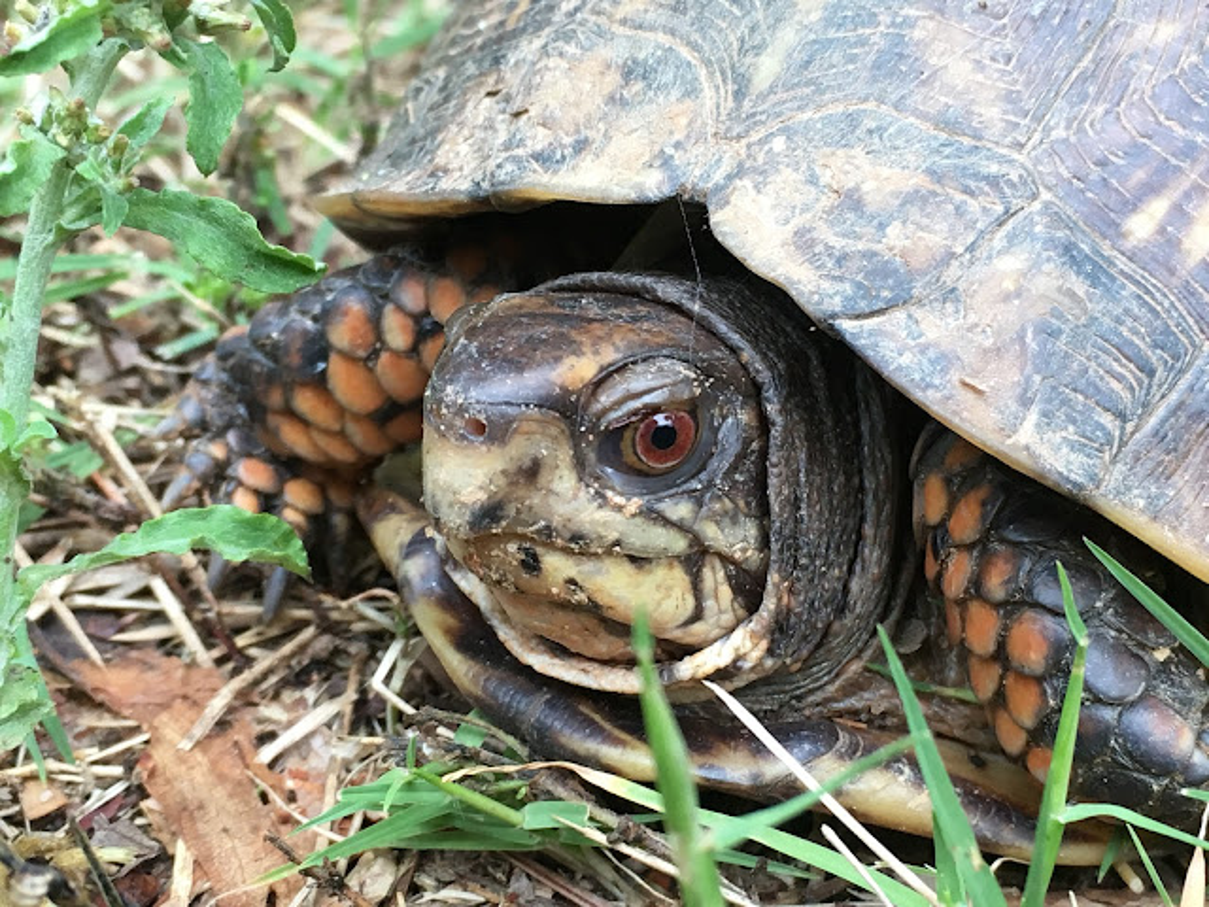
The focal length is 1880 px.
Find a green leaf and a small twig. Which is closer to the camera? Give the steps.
Green leaf: pixel (184, 539), depth ≈ 13.2 cm
Small twig: pixel (242, 684), depth ≈ 15.6 cm
Compare the depths: 13.2 < 15.6
Closer: green leaf
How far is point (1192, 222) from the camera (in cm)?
12.8
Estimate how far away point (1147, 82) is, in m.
0.131
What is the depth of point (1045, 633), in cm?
12.8
